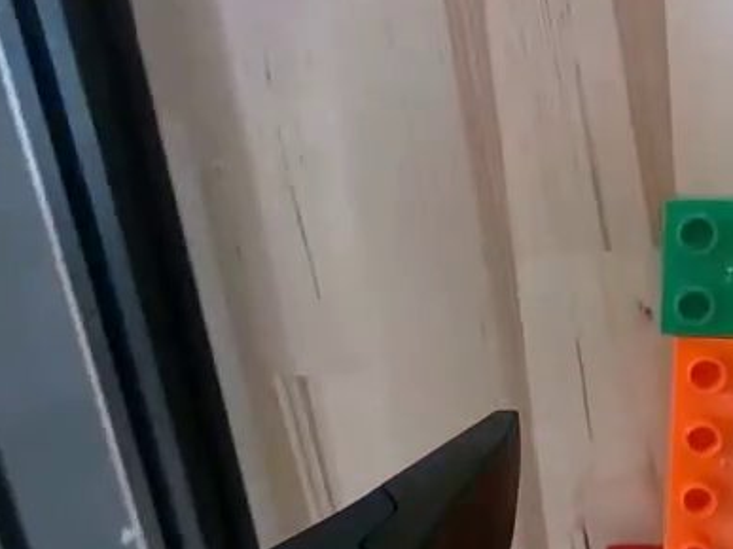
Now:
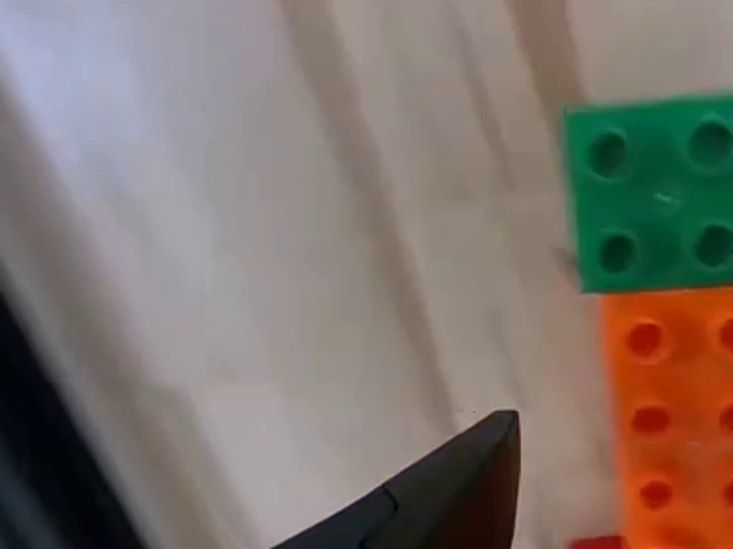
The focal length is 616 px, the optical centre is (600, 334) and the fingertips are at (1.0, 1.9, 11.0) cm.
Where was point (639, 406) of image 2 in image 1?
[694, 426]
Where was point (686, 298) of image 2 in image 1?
out of view
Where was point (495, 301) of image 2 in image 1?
[582, 333]
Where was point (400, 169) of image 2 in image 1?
[525, 224]
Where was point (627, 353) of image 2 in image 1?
[690, 383]
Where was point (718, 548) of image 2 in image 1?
out of view
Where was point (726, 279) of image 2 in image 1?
out of view
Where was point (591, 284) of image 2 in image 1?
[670, 327]
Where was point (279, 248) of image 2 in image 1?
[415, 272]
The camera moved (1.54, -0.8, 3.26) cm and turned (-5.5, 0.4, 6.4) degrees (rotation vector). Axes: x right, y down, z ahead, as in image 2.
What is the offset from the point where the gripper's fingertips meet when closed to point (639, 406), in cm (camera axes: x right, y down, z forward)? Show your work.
In image 1: (694, 426)
Lens distortion: small
Corrected for the turn = (694, 426) rotated by (5.5, -0.4, -6.4) degrees = (695, 356)
Parallax in x = 695 - 639 = 56 px
Pixels from centre = 695 - 600 = 95 px
Depth = (focal length * move right - pixels from centre * move ahead) / parallax = (616 * 1.54 - 95 * 3.26) / 56 = (948.64 - 309.7) / 56 = 638.94 / 56 = 11.4 cm
Right of the camera = (x - centre x) * depth / focal length = (639 - 600) * 11.4 / 616 = 0.7 cm
Down from the camera = (y - centre y) * depth / focal length = (406 - 334) * 11.4 / 616 = 1.3 cm
From the fingertips = (right, down, depth) - fingertips = (0.7, 1.3, 11.4) - (1.0, 1.9, 11.0) = (-0.3, -0.6, 0.4) cm
Between the fingers? maybe
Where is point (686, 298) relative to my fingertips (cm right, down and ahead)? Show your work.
In image 1: out of view, so can't triangulate
Depth by eye: about 10.4 cm
Right of the camera = (x - centre x) * depth / focal length = (686 - 600) * 10.4 / 616 = 1.5 cm
Down from the camera = (y - centre y) * depth / focal length = (298 - 334) * 10.4 / 616 = -0.6 cm
From the fingertips = (right, down, depth) - fingertips = (1.5, -0.6, 10.4) - (1.0, 1.9, 11.0) = (0.5, -2.5, -0.6) cm
Between the fingers? no
